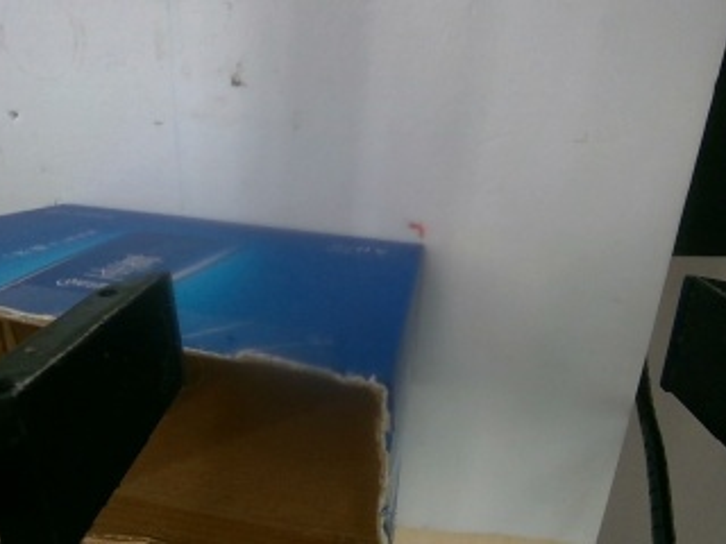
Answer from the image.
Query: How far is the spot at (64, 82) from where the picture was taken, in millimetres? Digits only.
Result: 306
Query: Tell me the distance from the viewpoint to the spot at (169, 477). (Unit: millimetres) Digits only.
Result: 230
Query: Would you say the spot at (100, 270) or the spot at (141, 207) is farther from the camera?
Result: spot at (141, 207)
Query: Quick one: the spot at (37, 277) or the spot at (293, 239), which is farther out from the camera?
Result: spot at (293, 239)
